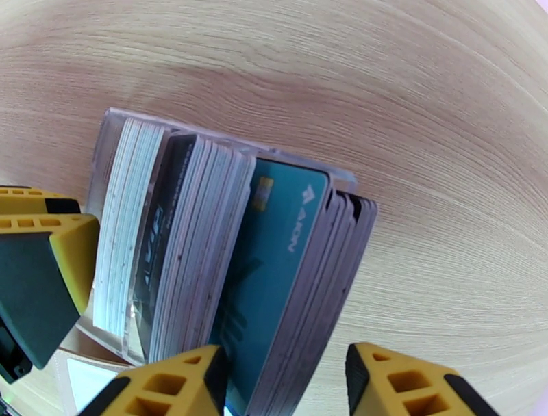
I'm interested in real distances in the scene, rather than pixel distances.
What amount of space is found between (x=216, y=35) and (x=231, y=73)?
0.028 metres

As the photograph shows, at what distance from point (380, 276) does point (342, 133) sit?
85 mm

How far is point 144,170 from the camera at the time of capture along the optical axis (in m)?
0.089

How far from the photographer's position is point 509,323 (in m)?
0.183

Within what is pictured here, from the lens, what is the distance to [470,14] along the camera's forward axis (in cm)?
14.5

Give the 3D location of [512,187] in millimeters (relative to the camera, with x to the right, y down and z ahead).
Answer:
(177, -21, 165)

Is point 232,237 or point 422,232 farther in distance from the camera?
point 422,232

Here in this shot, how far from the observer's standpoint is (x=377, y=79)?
0.147 m

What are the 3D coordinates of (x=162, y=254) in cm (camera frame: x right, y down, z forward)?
(-3.7, 1.2, 8.2)

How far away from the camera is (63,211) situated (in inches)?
4.50

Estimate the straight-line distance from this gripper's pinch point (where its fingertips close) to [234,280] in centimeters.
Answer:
3.3

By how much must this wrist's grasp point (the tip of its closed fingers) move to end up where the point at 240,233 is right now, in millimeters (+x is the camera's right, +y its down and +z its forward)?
(-16, -43, 3)

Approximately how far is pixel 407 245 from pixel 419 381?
0.108 meters

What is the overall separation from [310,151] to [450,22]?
155 mm

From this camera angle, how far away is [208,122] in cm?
14.2

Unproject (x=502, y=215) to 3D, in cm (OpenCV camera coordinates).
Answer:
(16.4, 0.1, 16.7)

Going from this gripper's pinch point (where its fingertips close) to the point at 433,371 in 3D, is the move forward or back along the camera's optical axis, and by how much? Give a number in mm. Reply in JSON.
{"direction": "back", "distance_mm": 27}

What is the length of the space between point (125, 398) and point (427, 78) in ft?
0.688

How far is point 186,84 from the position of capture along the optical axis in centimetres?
13.8

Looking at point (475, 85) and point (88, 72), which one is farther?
point (475, 85)

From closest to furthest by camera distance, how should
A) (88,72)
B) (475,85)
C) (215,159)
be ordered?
1. (215,159)
2. (88,72)
3. (475,85)

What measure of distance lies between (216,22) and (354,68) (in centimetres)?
8.4

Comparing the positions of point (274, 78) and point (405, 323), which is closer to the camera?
point (274, 78)

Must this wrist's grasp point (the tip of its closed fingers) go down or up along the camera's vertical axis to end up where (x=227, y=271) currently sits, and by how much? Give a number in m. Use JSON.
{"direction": "up", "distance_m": 0.030}

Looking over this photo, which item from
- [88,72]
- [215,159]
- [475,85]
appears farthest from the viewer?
[475,85]

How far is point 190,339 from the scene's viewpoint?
86 mm

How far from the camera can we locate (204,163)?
8.0 centimetres
